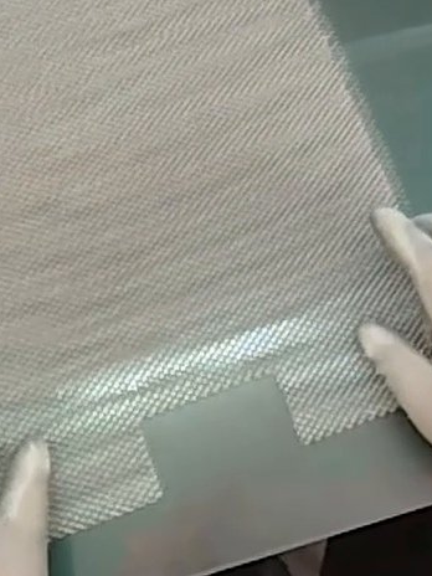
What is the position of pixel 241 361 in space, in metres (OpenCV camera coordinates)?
(0.014, 0.039, 0.474)

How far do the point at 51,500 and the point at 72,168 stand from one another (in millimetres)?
178

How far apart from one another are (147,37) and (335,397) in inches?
9.23

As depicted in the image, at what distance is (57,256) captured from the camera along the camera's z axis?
18.76 inches

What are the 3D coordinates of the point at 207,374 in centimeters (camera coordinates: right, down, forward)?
(-0.4, 4.6, 47.3)

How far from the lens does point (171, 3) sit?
0.513m

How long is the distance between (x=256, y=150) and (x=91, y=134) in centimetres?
9.5

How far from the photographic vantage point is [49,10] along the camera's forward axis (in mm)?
505

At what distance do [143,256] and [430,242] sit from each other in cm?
15.6

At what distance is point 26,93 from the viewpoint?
49.3 cm

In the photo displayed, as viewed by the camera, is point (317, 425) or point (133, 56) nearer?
point (317, 425)

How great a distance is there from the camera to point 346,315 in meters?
0.472

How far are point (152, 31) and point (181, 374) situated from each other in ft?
0.664

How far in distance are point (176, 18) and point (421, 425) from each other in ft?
0.888

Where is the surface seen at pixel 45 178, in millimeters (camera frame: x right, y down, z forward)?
(-95, -61, 484)

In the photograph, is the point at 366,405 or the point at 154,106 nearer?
the point at 366,405

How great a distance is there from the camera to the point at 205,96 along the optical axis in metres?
0.505

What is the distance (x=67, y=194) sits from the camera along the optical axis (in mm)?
485

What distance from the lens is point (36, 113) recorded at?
0.491 metres

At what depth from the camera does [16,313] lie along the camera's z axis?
0.463 metres
